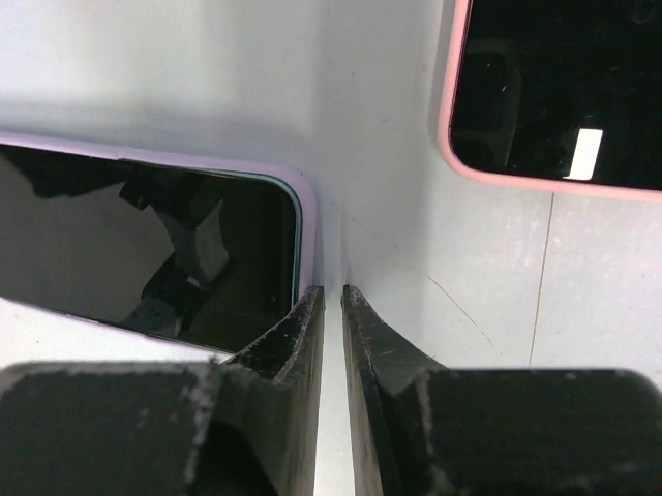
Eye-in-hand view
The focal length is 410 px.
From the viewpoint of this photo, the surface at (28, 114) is 17 centimetres away.
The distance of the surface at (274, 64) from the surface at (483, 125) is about 7 centimetres.
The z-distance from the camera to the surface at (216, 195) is 14 centimetres.
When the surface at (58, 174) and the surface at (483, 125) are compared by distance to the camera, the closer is the surface at (483, 125).
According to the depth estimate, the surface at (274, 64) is 13 centimetres from the camera.
